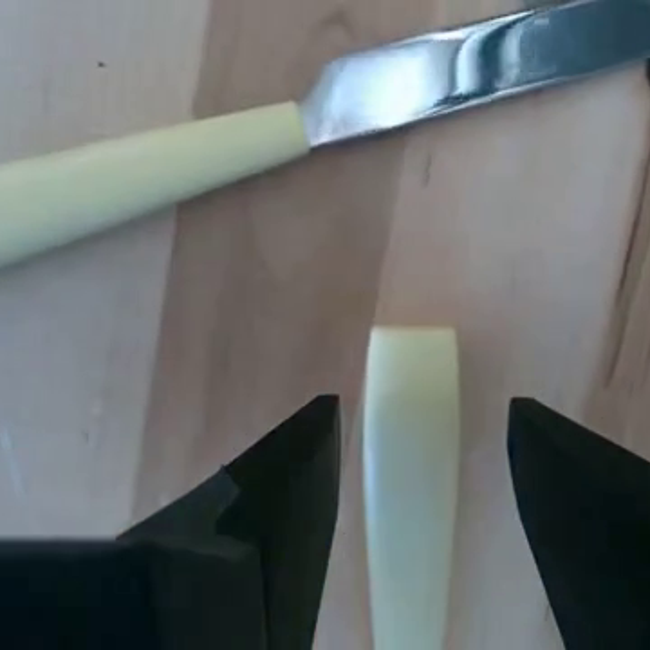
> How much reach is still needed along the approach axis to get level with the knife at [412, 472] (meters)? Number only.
0.011
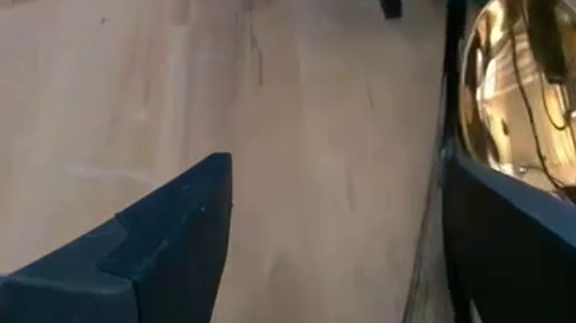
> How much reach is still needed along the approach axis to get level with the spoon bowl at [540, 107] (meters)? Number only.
0.010
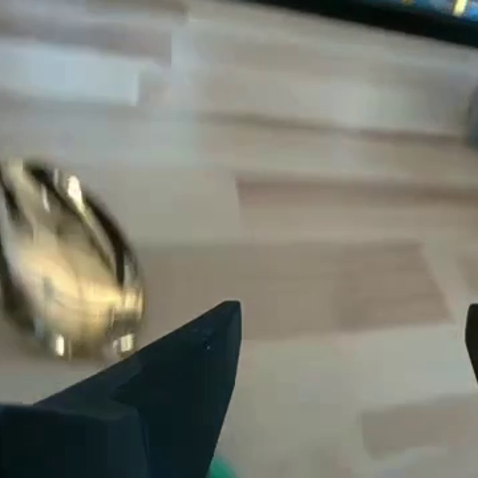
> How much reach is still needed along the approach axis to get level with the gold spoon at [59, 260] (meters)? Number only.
0.018
